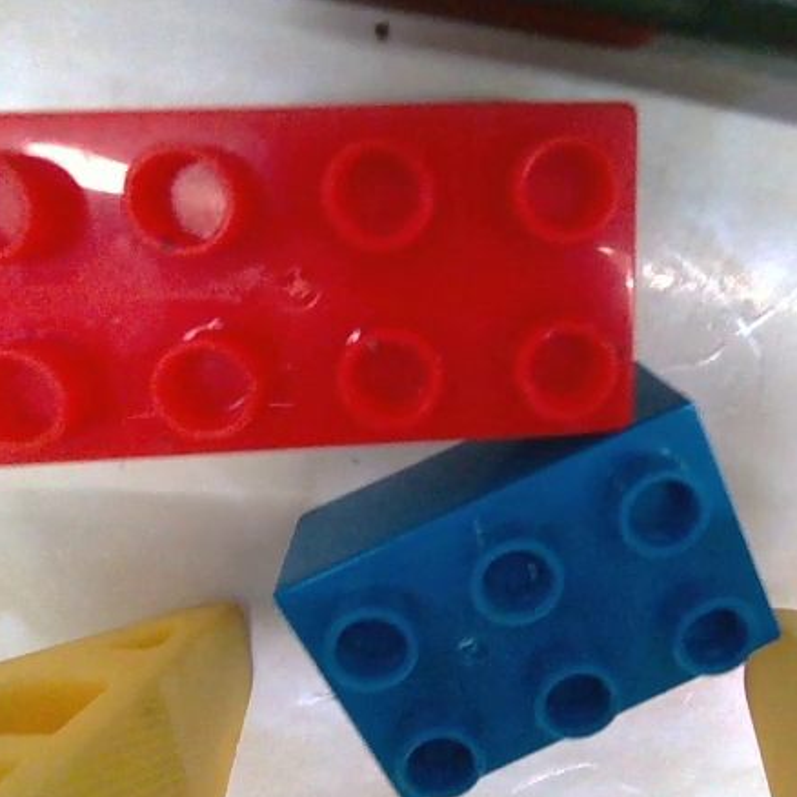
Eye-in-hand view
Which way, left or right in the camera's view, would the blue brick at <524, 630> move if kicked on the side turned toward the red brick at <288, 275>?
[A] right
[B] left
[A]
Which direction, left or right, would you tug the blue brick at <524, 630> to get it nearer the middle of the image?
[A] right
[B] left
[B]
